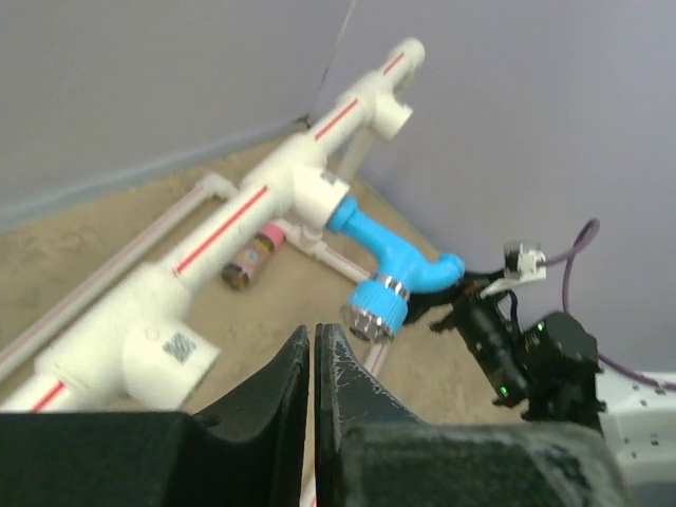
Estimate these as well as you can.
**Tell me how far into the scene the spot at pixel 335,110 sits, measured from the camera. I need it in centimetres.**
About 36.4 centimetres from the camera.

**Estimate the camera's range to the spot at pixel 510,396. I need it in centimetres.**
Depth: 49.2 centimetres.

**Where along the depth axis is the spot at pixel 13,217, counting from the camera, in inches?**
I'd estimate 24.5 inches.

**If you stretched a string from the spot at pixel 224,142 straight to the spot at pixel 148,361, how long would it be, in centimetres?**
Close to 73.7 centimetres.

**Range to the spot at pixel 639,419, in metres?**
Approximately 0.453 metres.

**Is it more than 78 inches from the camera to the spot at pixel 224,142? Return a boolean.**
False

